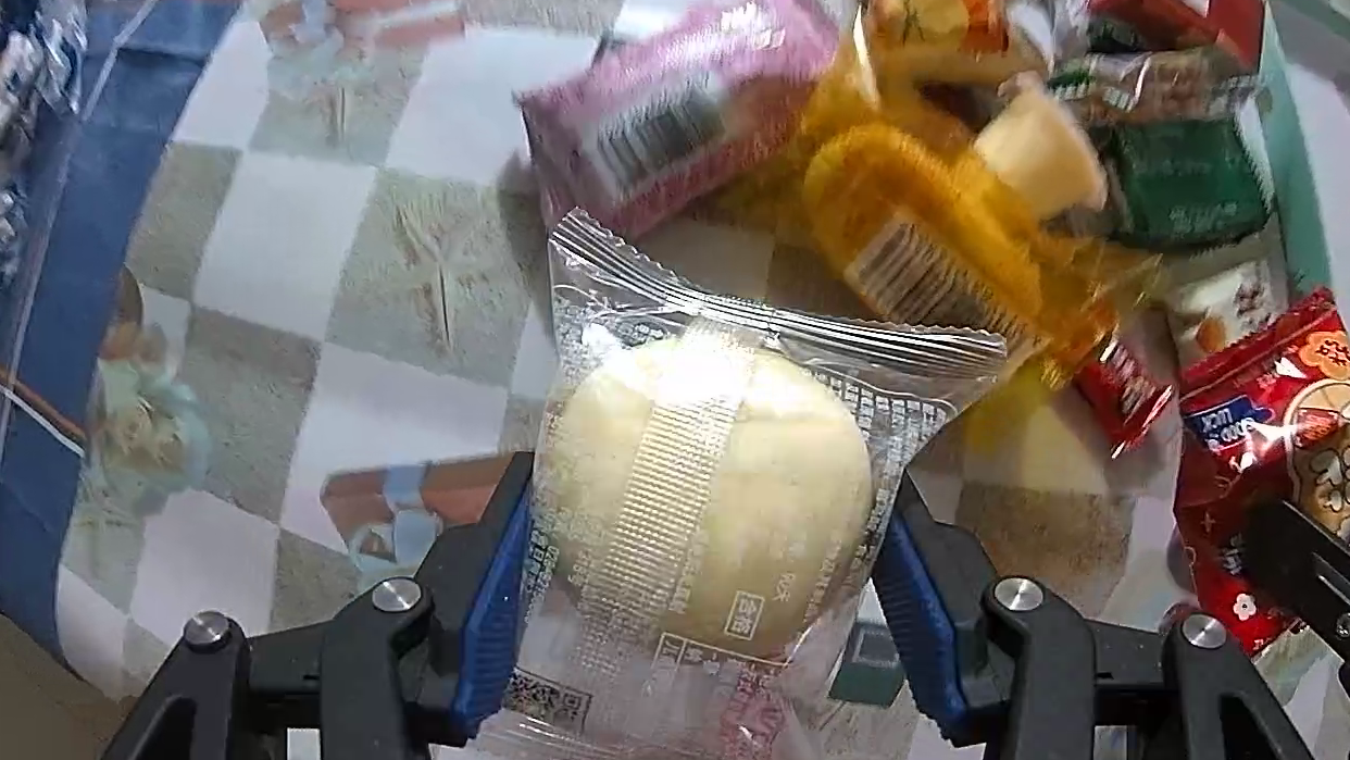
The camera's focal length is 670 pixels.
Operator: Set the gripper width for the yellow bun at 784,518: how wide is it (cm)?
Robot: About 4.8 cm, judging by the image.
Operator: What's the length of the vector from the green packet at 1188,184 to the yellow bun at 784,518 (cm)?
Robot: Best guess: 18.8 cm.
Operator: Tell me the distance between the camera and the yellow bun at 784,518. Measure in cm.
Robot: Depth: 8.8 cm.
